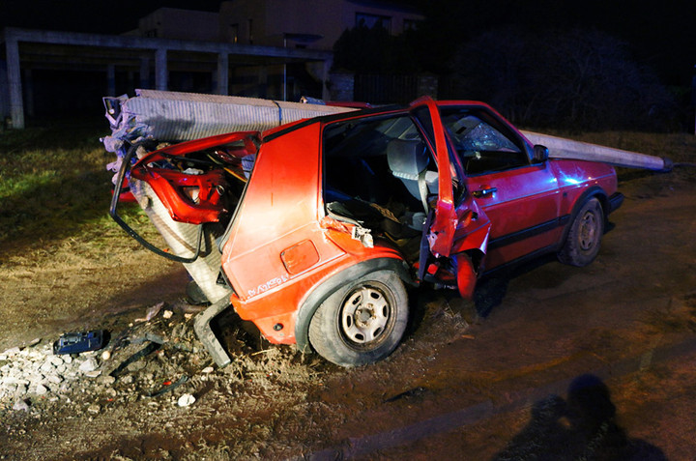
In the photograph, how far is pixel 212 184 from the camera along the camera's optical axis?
13.8 feet

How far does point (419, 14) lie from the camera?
108 ft

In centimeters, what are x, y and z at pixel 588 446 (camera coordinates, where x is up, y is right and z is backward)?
(-118, 131, -314)

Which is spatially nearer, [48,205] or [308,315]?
[308,315]

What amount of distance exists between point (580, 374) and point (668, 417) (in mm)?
602

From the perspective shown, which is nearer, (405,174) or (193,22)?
(405,174)

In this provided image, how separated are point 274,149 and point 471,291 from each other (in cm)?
177

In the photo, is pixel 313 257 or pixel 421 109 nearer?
pixel 313 257

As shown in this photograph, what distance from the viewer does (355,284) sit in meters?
3.82

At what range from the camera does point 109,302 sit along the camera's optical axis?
526 centimetres

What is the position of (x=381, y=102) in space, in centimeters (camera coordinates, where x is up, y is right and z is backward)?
(543, 142, -2450)

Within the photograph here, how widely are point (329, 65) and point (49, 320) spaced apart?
20.5 m

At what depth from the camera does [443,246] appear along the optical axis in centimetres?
403

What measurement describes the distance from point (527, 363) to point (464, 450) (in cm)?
110

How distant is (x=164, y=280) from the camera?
577cm

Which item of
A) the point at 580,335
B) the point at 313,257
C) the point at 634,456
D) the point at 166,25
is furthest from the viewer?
the point at 166,25

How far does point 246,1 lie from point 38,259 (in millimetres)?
27815

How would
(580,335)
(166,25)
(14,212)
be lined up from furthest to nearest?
(166,25) → (14,212) → (580,335)

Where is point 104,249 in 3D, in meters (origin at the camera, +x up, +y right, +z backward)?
(-0.23, -2.86, -6.77)

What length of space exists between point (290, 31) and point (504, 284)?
26375 mm

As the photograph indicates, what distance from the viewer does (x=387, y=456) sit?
10.3ft

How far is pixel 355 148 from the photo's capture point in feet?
17.5

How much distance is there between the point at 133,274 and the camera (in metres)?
5.97
